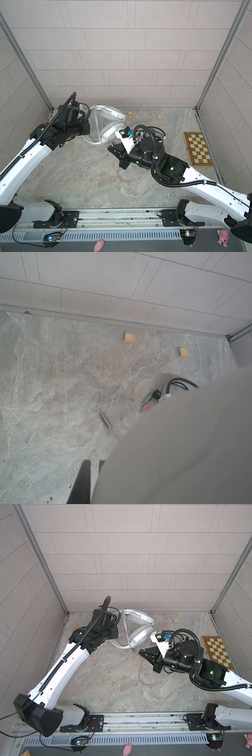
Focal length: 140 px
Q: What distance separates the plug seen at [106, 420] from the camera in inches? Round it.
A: The depth is 16 inches.
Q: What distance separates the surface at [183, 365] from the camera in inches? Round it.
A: The depth is 24 inches.
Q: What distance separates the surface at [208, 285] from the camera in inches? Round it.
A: The depth is 21 inches.
